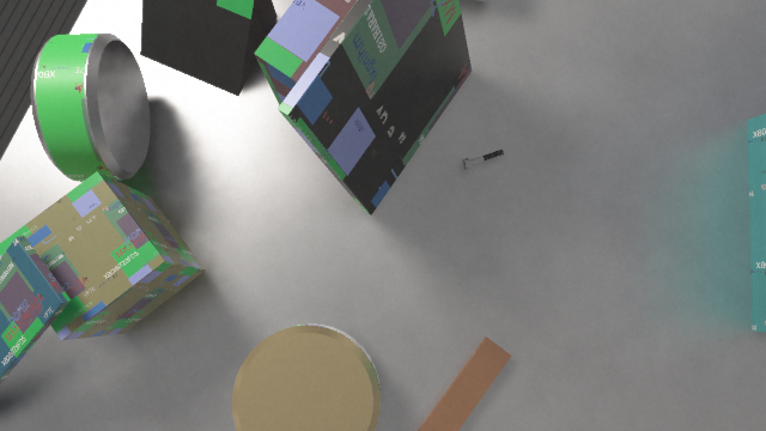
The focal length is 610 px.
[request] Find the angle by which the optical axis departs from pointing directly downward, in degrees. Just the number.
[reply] 8
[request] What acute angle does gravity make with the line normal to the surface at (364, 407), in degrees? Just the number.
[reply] 0
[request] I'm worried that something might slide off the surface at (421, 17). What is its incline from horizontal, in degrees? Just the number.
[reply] 73
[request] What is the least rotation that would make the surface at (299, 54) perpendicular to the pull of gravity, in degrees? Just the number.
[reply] 0
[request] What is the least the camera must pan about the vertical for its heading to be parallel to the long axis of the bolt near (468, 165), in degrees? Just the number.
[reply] 67
